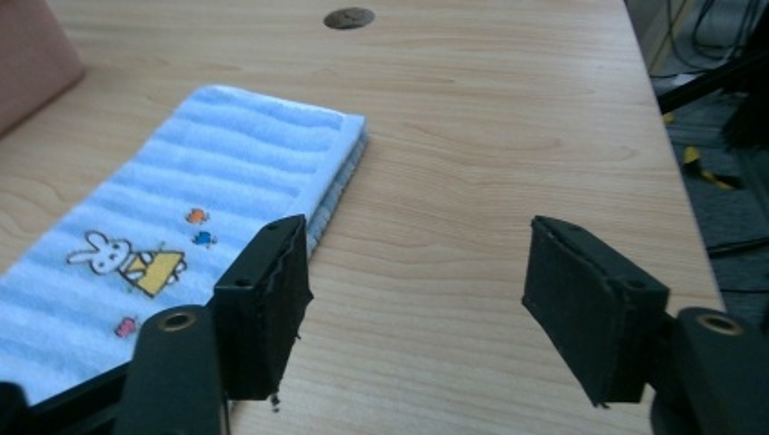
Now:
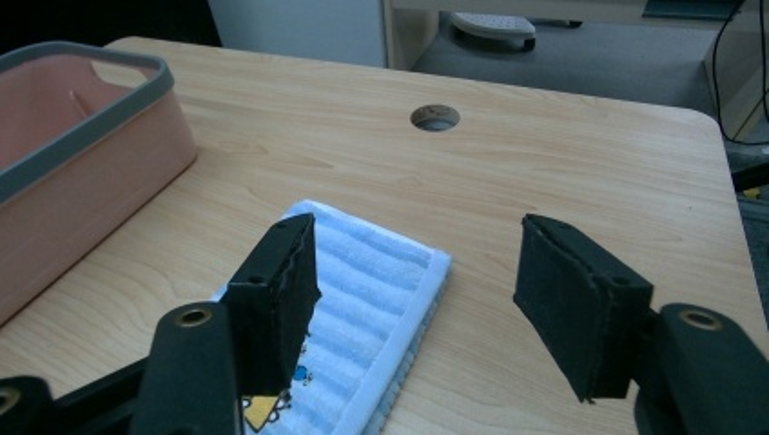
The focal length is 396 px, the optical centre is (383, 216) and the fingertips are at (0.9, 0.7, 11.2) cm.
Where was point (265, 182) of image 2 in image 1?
[166, 89]
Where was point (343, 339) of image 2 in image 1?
[250, 201]
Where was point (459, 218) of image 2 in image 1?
[377, 96]
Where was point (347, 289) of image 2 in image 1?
[254, 159]
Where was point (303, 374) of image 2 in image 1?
[206, 238]
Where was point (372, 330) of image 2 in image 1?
[281, 189]
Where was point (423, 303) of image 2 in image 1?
[336, 159]
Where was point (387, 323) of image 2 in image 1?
[298, 182]
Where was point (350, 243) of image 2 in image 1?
[257, 118]
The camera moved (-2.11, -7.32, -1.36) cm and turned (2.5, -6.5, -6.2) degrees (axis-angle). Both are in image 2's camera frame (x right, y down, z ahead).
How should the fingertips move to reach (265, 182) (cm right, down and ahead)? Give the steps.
In image 1: (166, 89)
Lens distortion: small
With the camera's turn undone = (166, 89) rotated by (-2.5, 6.5, 6.2) degrees = (236, 95)
Parallax in y = 95 − 182 = -87 px
Pixels from centre = 95 − 216 = -121 px
Depth = (focal length × move down − pixels from centre × move ahead) / parallax = (396 × (-7.32) − (-121) × (-1.36)) / (-87) = (-2898.72 − 164.56) / (-87) = -3063.28 / (-87) = 35.2 cm
Right of the camera = (x − centre x) × depth / focal length = (265 − 383) × 35.2 / 396 = -10.5 cm
Down from the camera = (y − centre y) × depth / focal length = (182 − 216) × 35.2 / 396 = -3.0 cm
Offset = (right, down, depth) − fingertips = (-10.5, -3.0, 35.2) − (0.9, 0.7, 11.2) = (-11.4, -3.7, 24.0) cm
Between the fingers? no
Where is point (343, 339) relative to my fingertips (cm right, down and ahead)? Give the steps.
In image 1: (250, 201)
Lens distortion: small
With the camera's turn undone = (250, 201) rotated by (-2.5, 6.5, 6.2) degrees = (300, 207)
Parallax in y = 207 − 339 = -132 px
Pixels from centre = 207 − 216 = -9 px
Depth = (focal length × move down − pixels from centre × move ahead) / parallax = (396 × (-7.32) − (-9) × (-1.36)) / (-132) = (-2898.72 − 12.24) / (-132) = -2910.96 / (-132) = 22.1 cm
Right of the camera = (x − centre x) × depth / focal length = (343 − 383) × 22.1 / 396 = -2.2 cm
Down from the camera = (y − centre y) × depth / focal length = (339 − 216) × 22.1 / 396 = 6.9 cm
Offset = (right, down, depth) − fingertips = (-2.2, 6.9, 22.1) − (0.9, 0.7, 11.2) = (-3.1, 6.2, 10.9) cm
Between the fingers? no
